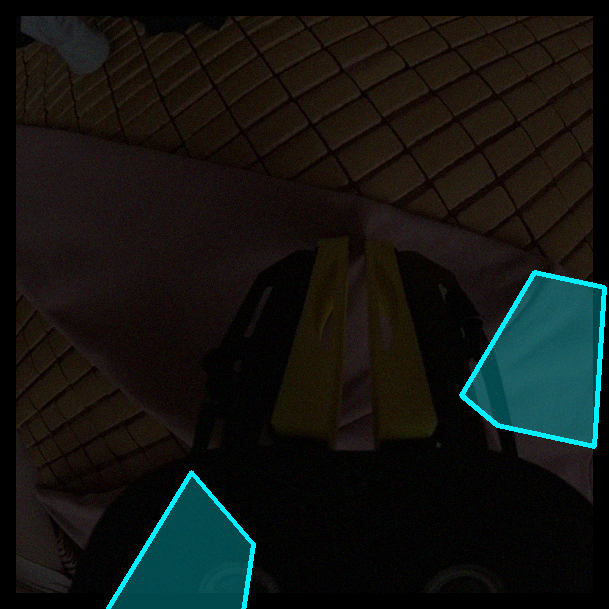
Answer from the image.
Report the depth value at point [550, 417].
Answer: 15.1 cm
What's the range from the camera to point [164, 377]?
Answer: 18.6 cm
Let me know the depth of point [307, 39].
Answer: 15.3 cm
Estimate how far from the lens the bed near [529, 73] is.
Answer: 13.1 cm
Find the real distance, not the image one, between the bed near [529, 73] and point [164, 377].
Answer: 31.4 cm
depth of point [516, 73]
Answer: 13.3 cm
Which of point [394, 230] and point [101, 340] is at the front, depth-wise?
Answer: point [394, 230]
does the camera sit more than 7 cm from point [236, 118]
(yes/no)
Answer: yes
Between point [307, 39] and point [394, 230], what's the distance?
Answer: 14.1 cm
